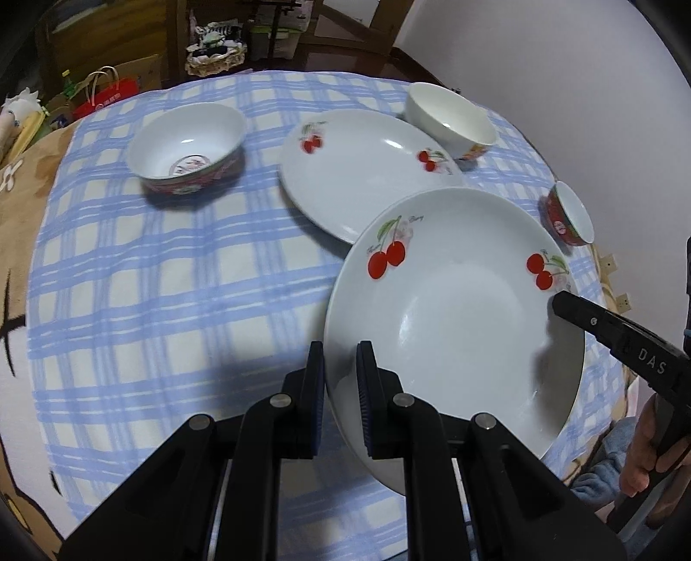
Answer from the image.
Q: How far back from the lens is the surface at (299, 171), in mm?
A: ~226 mm.
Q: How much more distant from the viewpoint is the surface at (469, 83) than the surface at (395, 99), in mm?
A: ~807 mm.
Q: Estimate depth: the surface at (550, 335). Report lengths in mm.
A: ~151 mm.
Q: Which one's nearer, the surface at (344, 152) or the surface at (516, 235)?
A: The surface at (516, 235).
